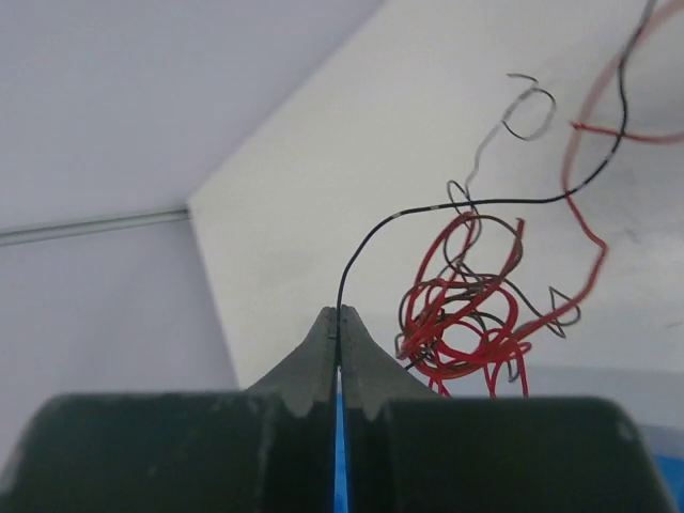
Q: Let me know the depth of the surface at (89, 241). Tell me briefly.
A: Looks like 860 mm.
Q: Measure the surface at (444, 52) to the surface at (89, 241), straight line. Tell me briefly.
A: Approximately 798 mm.
Q: quick q: the surface at (444, 52) farther from cam than the surface at (549, 35)?
A: Yes
Q: Work out how far the surface at (631, 312) is from the camera's viewpoint. Tell me briefly.
A: 311 mm, roughly.
Q: Estimate depth: the surface at (29, 181). Answer in a sentence.
A: The camera is 604 mm from the surface at (29, 181).
Q: Report the depth value at the surface at (482, 127). Tell me briefly.
A: Estimated at 369 mm.
Q: the depth at the surface at (521, 114)? Answer in a sentence.
A: It's 342 mm away.
